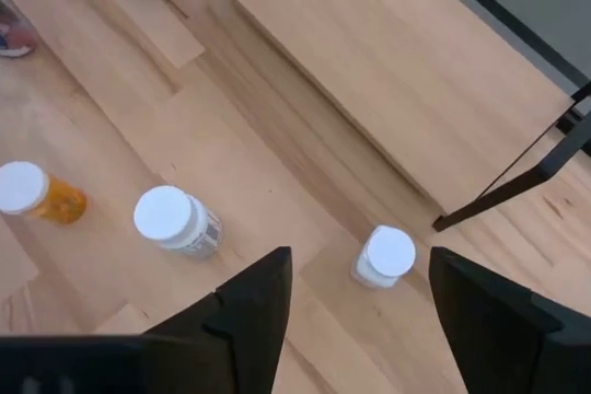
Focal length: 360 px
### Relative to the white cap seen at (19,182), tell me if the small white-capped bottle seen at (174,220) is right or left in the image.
Right

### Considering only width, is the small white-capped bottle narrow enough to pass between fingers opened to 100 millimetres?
Yes

